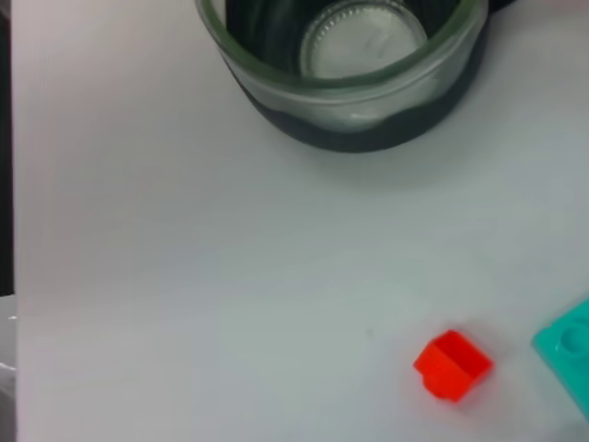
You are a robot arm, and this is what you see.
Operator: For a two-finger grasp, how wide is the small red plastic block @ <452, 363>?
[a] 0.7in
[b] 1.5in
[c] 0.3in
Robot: a
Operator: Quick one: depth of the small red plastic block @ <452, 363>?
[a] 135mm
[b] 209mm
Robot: b
